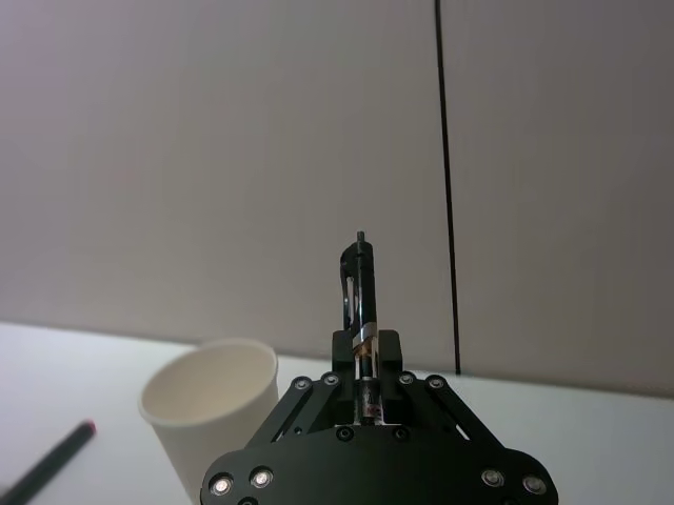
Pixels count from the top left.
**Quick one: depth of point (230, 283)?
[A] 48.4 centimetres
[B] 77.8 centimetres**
A

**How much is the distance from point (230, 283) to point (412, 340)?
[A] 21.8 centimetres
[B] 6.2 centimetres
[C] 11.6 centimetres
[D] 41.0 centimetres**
A

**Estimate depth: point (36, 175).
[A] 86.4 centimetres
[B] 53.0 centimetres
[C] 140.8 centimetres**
B

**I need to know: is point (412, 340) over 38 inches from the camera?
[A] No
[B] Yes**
A

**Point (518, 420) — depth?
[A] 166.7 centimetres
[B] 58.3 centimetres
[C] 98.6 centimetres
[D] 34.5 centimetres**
D

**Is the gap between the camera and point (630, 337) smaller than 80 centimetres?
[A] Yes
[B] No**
A

